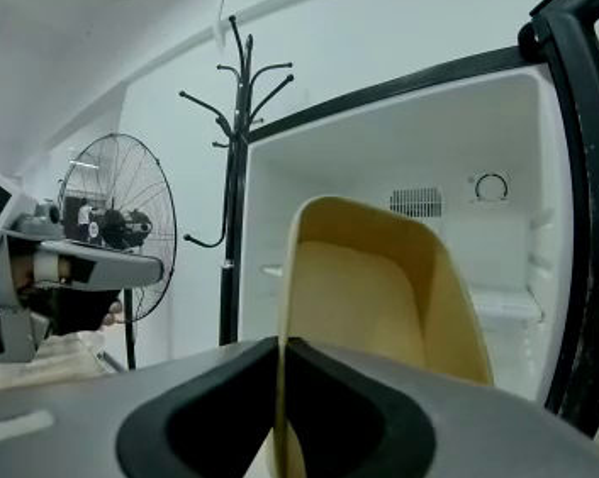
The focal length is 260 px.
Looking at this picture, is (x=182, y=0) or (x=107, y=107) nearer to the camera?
(x=182, y=0)

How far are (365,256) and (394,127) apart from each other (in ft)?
0.607

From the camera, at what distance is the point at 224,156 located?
100.7 centimetres

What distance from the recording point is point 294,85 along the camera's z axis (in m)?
0.876

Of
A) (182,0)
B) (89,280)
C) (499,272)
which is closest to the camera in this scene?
(89,280)

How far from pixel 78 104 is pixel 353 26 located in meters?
2.708

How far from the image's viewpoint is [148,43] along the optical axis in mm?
1317

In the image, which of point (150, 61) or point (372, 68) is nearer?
point (372, 68)

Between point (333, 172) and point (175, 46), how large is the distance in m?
1.466

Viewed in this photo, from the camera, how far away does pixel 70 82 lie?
2081 millimetres

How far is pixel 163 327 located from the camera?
1191mm

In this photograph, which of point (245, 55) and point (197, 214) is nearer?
point (245, 55)

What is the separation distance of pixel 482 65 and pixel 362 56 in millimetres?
763

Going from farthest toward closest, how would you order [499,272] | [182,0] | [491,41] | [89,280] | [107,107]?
1. [107,107]
2. [182,0]
3. [491,41]
4. [499,272]
5. [89,280]

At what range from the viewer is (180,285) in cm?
112.4

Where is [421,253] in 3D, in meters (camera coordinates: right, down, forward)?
(0.081, 0.010, 0.163)

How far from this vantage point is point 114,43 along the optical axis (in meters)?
1.602

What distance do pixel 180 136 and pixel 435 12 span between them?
1228 millimetres

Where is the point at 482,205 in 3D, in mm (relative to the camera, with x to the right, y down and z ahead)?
(269, -44, 330)

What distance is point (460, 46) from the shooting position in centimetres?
59.4

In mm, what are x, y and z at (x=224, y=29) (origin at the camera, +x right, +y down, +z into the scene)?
(-376, -1074, 1034)

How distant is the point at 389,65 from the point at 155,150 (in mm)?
1254

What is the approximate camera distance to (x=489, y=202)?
323 mm
